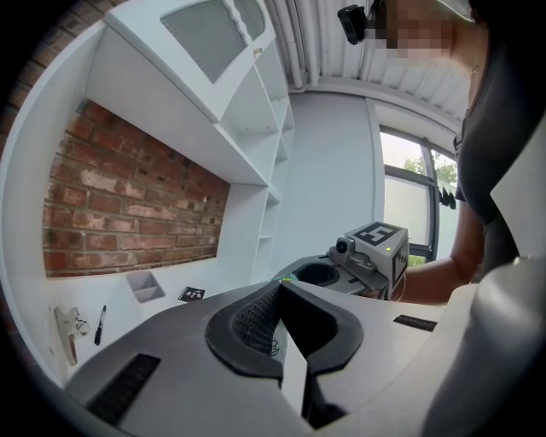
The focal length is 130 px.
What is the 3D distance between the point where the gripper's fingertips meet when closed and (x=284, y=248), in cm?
87.4

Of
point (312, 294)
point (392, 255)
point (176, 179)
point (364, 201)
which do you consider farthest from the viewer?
point (364, 201)

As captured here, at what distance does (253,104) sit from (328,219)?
86.9cm

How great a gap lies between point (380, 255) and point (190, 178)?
0.693m

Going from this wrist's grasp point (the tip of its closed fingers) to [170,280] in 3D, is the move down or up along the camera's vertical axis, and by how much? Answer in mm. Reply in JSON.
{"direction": "down", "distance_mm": 178}

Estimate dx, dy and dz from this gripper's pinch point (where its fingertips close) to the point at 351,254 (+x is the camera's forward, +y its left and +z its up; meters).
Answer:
(0.047, -0.092, 0.003)

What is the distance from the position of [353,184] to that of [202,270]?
46.53 inches

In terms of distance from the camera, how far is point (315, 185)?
0.992 meters

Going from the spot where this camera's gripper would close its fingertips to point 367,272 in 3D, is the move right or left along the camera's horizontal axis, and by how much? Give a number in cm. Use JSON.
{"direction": "right", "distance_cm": 10.0}

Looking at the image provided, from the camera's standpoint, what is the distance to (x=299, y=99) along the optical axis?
1159 mm

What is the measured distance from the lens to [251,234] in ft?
2.046

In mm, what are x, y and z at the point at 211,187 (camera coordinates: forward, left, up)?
(662, 364, 169)

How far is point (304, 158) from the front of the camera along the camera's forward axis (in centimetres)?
103.7

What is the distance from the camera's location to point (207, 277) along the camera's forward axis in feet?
1.780

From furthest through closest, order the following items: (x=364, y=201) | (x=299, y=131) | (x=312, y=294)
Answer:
(x=299, y=131)
(x=364, y=201)
(x=312, y=294)

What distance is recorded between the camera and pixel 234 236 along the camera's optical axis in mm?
643

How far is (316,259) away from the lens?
0.187 m

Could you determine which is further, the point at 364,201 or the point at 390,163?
the point at 390,163

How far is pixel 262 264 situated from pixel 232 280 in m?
0.292

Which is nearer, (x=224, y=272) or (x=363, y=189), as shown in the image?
(x=224, y=272)

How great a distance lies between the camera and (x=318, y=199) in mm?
975

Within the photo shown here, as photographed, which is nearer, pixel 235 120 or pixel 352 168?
pixel 235 120

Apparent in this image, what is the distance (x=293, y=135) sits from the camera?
0.946 metres

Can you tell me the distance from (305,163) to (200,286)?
109.3 centimetres

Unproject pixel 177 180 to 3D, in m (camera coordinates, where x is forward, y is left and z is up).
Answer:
(0.455, 0.421, 0.157)

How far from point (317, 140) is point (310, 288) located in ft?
4.159

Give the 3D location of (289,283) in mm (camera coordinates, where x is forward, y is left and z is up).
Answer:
(100, -11, -55)
